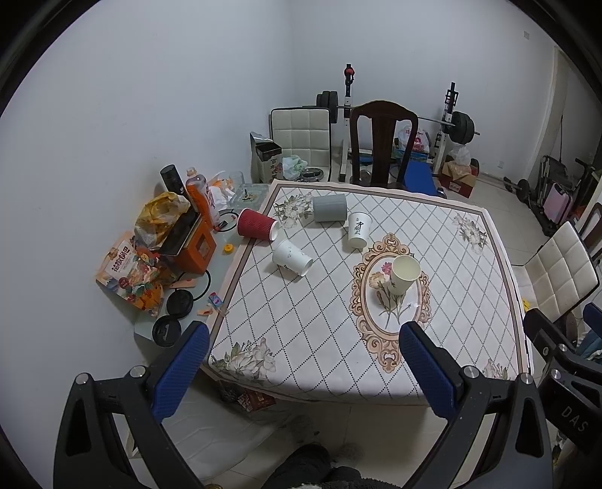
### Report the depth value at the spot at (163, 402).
6.0 centimetres.

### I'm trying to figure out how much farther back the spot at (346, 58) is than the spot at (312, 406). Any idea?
60.3 centimetres.

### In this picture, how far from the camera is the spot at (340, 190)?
84.0 centimetres.

